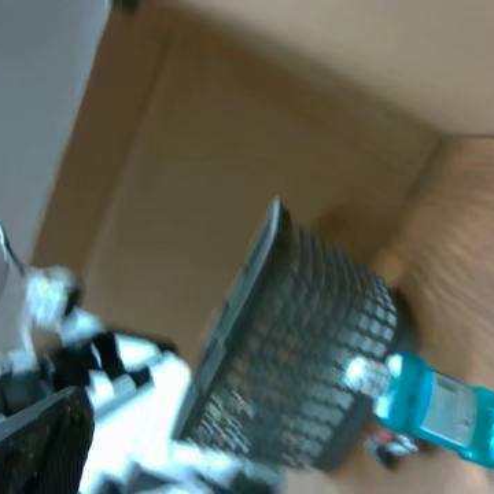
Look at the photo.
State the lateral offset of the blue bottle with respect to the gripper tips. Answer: 12.0cm right
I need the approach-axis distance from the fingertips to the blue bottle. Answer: Roughly 24.8cm
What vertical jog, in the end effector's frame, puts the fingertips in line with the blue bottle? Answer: 24.5cm down
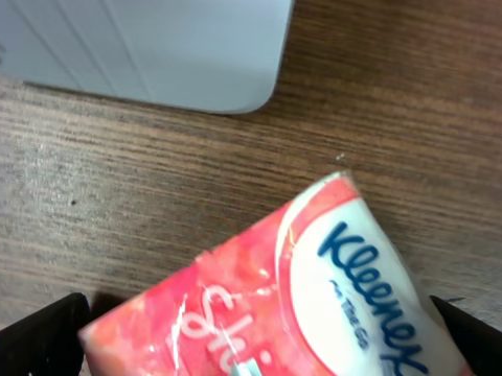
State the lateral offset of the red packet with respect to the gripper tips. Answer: 0.9cm right
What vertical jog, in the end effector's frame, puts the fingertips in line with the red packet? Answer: 2.1cm up
